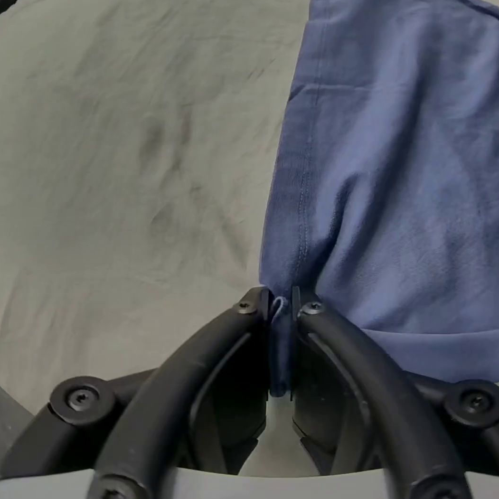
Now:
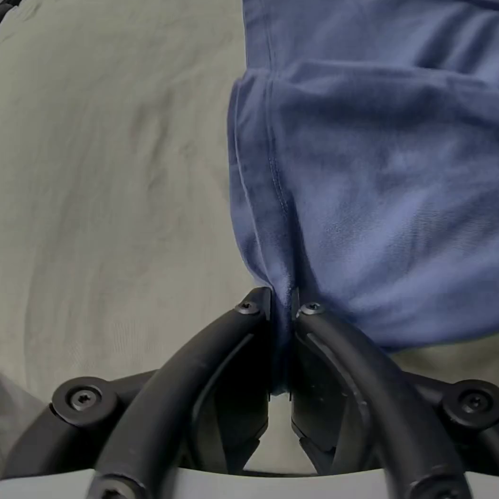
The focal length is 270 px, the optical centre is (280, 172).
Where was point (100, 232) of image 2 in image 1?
[94, 243]
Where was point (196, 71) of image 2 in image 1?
[222, 97]
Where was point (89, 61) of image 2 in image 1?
[115, 53]
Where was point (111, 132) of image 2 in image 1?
[123, 140]
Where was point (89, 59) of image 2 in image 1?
[115, 50]
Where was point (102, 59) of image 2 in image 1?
[128, 55]
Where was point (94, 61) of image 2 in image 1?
[120, 54]
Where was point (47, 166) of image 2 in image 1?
[51, 156]
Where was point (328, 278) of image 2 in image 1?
hidden
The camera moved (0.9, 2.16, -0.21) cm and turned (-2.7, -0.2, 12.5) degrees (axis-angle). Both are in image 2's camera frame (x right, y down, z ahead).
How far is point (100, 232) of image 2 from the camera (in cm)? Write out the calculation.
Match in image 1: (94, 243)
Lens distortion: too large to triangulate
Depth by eye ~ 13.3 cm
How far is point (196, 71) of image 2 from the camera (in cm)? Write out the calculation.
Match in image 1: (222, 97)
Lens distortion: too large to triangulate
Depth by eye ~ 17.4 cm
